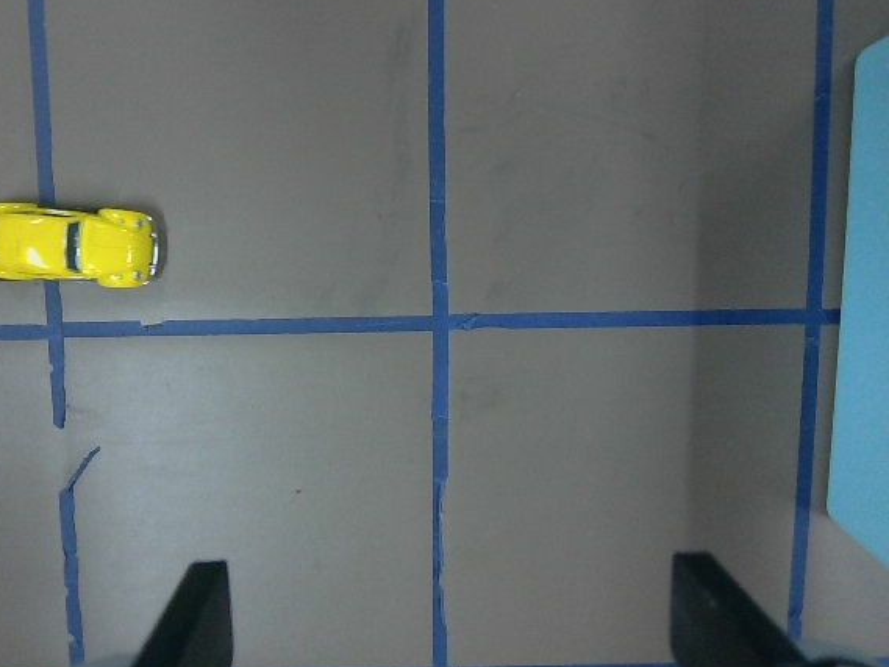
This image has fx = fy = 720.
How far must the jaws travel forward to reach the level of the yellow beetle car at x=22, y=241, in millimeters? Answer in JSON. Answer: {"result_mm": 273}
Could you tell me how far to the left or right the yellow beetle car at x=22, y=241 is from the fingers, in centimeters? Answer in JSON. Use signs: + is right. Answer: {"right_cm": -23.0}
